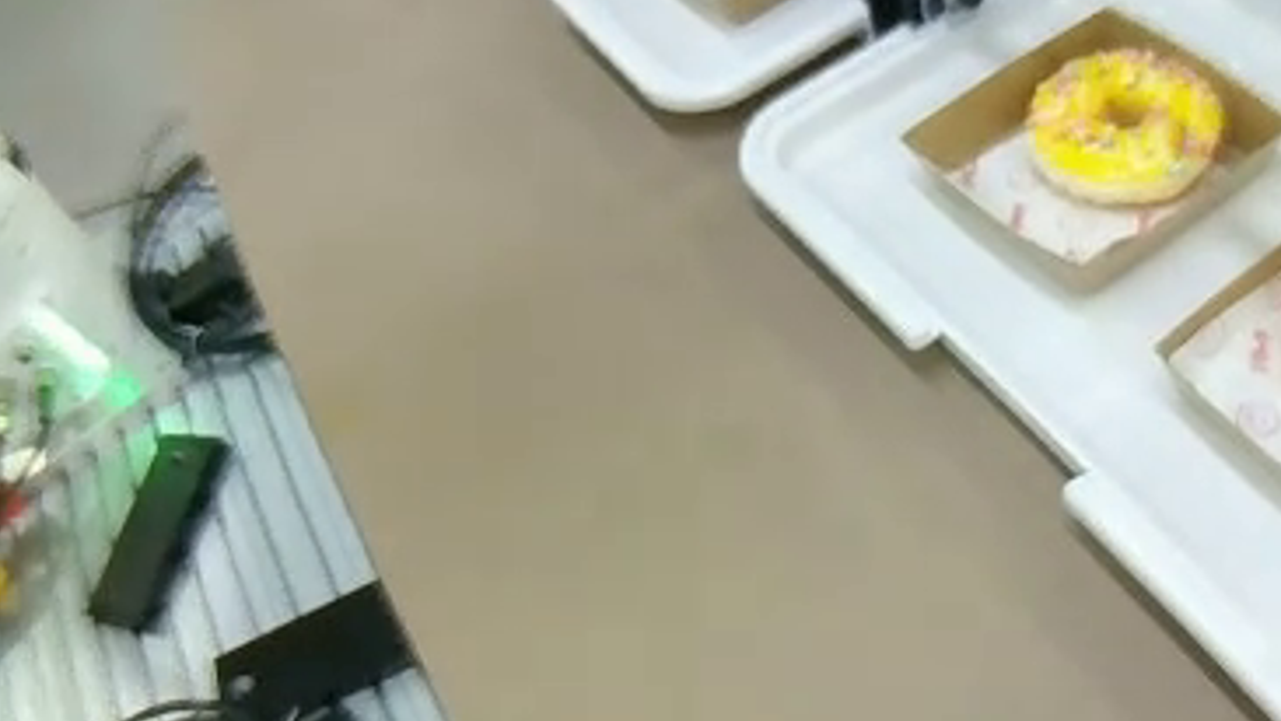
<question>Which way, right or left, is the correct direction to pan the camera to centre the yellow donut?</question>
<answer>right</answer>
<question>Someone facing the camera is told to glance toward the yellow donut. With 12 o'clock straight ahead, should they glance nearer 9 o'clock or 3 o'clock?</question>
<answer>9 o'clock</answer>
